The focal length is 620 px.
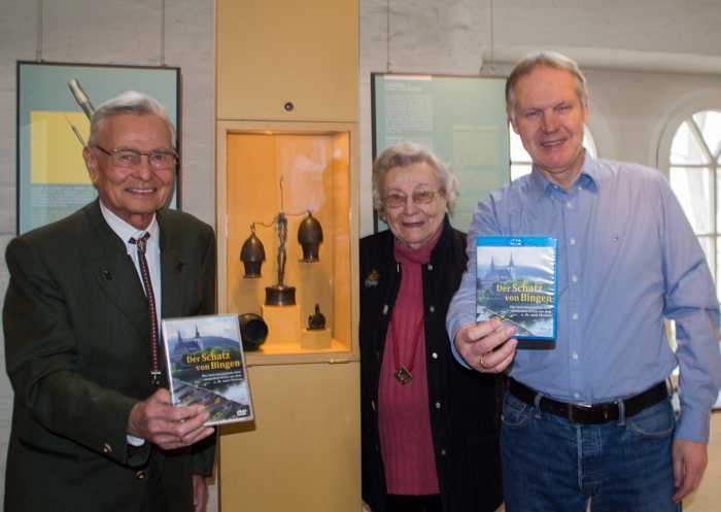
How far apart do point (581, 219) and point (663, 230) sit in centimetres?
27

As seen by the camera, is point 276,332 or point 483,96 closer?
point 276,332

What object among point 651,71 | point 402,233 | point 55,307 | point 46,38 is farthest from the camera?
point 651,71

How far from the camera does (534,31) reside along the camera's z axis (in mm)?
3877

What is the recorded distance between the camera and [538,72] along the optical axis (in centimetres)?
209

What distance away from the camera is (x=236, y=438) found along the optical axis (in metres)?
2.65

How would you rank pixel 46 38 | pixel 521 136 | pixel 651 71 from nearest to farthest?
pixel 521 136 < pixel 46 38 < pixel 651 71

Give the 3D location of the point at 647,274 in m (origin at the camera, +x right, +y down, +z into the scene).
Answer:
(0.95, 0.06, 2.04)

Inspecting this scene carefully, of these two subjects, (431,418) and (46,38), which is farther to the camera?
(46,38)

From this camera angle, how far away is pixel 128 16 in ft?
10.8

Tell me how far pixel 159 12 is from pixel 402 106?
4.67ft

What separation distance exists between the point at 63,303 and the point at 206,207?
1610mm

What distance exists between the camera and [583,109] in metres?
2.11

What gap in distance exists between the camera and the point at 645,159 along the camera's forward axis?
455 centimetres

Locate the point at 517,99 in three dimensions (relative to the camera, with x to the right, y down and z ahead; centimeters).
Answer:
(55, -54, 214)

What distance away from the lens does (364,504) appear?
3.19 metres

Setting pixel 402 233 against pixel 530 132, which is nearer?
pixel 530 132

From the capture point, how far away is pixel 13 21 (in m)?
3.22

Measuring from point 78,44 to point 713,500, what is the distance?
4.67m

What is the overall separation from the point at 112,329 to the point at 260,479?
1.15 metres

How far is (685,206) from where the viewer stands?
4.79 m

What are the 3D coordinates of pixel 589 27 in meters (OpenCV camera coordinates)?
(1.48, -1.48, 3.97)

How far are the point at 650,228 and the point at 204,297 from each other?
5.21ft
